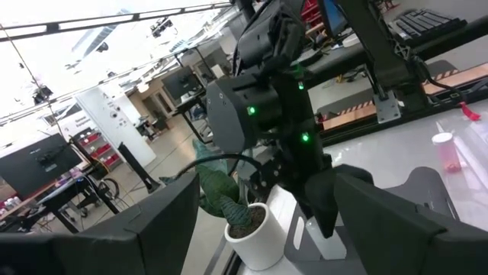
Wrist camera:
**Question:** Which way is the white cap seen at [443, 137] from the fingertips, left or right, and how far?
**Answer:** right: 0.305 meters

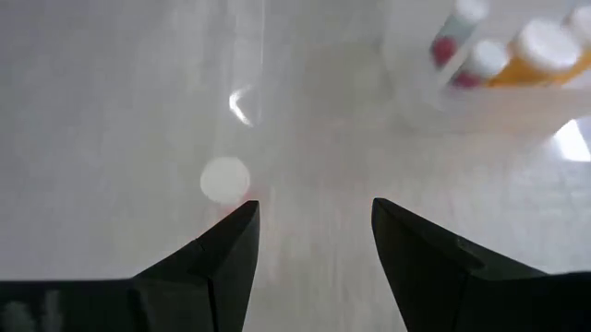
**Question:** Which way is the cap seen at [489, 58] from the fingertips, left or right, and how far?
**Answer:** right: 0.123 meters

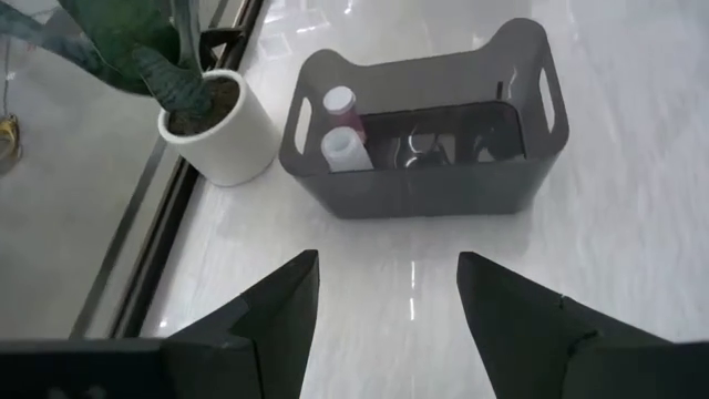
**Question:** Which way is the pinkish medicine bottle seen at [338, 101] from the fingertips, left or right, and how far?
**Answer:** left: 0.027 meters

